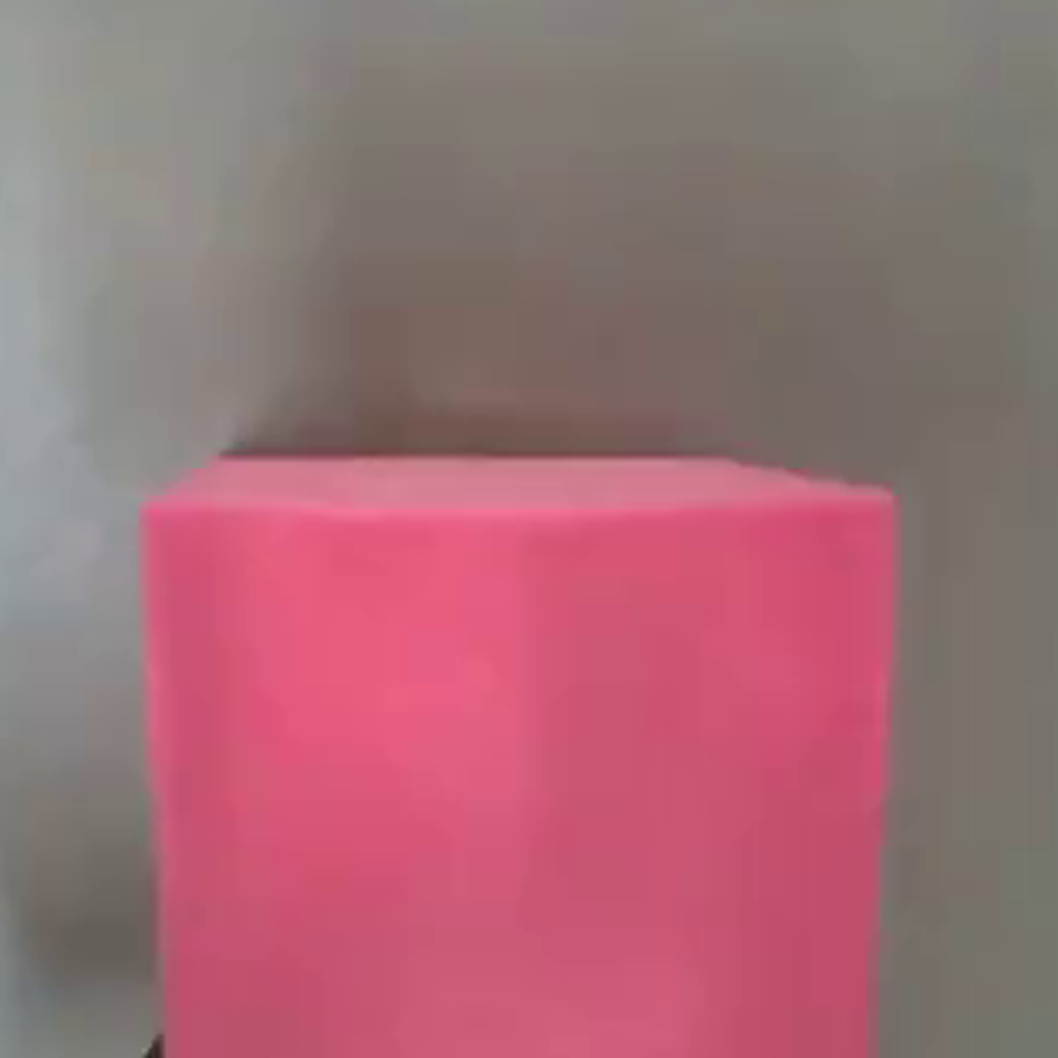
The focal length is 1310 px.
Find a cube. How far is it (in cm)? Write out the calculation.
Pixel: (520, 729)
Endpoints: (160, 835), (877, 835)
Apparent size = 877 − 160 = 717 px
Real size ≈ 5.9 cm
Depth = focal length × real size / apparent size = 1310 × 5.9 / 717 = 10.8 cm
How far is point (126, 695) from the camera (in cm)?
15.7
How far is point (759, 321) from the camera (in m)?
0.16
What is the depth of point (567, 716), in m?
0.10
